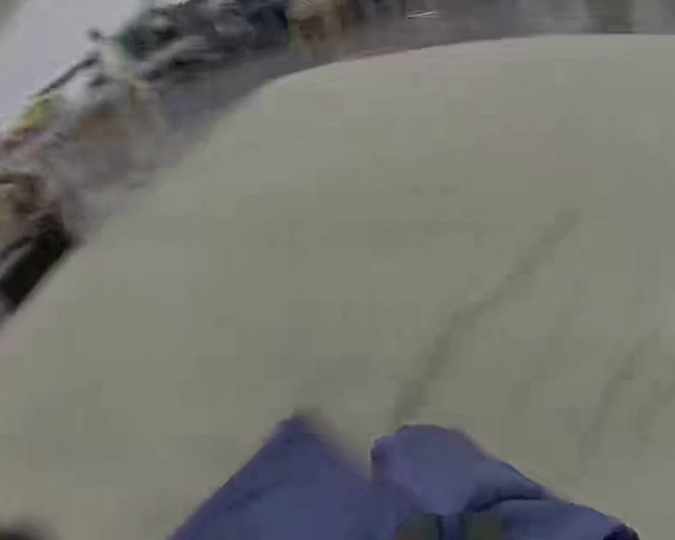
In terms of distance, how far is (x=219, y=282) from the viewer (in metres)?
0.64

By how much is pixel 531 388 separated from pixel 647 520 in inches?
5.04

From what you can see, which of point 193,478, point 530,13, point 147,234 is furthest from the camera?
point 530,13

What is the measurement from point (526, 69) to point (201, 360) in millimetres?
796

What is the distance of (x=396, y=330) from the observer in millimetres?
420

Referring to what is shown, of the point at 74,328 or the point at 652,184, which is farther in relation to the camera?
the point at 74,328

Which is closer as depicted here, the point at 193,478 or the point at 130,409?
the point at 193,478

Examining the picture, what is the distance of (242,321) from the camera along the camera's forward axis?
1.773 feet

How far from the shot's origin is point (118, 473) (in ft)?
1.45

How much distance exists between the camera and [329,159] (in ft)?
2.69

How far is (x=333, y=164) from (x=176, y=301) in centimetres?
33.6

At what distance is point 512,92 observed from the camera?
0.76m

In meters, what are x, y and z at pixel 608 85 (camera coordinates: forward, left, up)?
(0.668, -0.433, 0.327)

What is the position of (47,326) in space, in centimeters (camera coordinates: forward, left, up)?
(87.0, 60.2, -9.5)

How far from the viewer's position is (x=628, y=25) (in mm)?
2734

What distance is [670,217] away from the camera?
1.240 feet

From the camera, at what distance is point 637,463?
0.761 ft

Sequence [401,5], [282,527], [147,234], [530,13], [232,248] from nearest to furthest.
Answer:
[282,527] < [232,248] < [147,234] < [530,13] < [401,5]

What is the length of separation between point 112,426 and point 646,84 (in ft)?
3.01

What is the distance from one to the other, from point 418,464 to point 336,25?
19.376ft

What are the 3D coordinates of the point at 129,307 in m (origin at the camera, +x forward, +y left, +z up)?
(0.721, 0.335, -0.051)

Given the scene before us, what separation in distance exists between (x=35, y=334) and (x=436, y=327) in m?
0.89
